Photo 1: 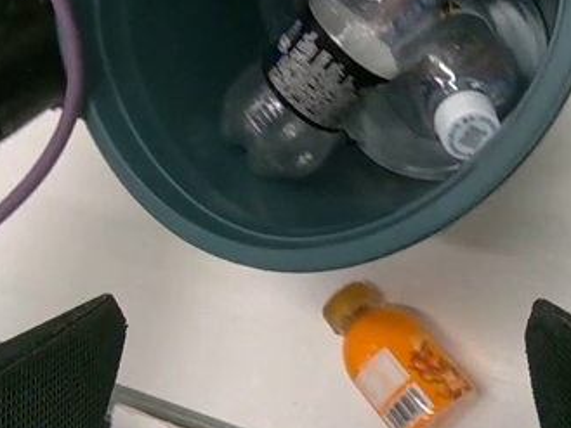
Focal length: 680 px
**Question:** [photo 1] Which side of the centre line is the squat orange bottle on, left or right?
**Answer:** right

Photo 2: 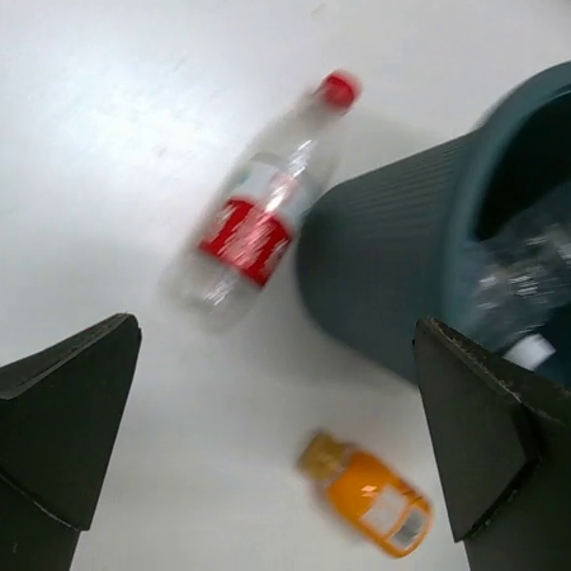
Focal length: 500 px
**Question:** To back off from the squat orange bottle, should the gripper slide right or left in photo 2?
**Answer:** left

